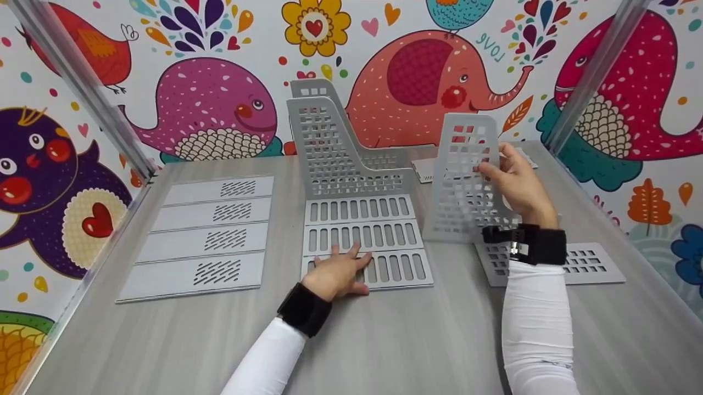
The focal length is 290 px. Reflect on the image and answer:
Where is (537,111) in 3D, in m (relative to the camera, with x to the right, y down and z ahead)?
(0.517, -0.225, 0.798)

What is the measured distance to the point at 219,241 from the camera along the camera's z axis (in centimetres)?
63.0

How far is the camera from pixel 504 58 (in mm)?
687

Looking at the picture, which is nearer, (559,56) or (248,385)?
(248,385)

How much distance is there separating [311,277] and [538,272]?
33.6 cm

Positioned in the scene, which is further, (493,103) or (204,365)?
(493,103)

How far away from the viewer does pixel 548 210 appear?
425mm

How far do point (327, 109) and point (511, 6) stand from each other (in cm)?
46.2

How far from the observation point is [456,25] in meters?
0.627

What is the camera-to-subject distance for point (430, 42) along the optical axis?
25.58 inches

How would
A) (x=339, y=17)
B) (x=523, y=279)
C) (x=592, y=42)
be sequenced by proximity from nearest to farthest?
(x=523, y=279) → (x=339, y=17) → (x=592, y=42)

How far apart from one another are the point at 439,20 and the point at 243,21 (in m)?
0.417

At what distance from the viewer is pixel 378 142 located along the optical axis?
2.736 ft

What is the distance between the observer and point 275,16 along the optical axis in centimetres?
59.5

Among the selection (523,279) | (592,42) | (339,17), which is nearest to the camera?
(523,279)

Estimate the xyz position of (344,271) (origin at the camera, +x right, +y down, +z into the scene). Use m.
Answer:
(-0.012, 0.131, 0.474)

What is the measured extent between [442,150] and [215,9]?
1.746 ft

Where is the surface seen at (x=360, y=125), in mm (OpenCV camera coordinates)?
(22, -185, 788)

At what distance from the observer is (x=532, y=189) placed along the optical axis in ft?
1.445

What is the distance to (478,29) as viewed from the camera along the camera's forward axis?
63.8 centimetres

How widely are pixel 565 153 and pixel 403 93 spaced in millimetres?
534

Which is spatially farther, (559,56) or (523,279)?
(559,56)

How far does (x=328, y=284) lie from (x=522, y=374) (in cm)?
29.3
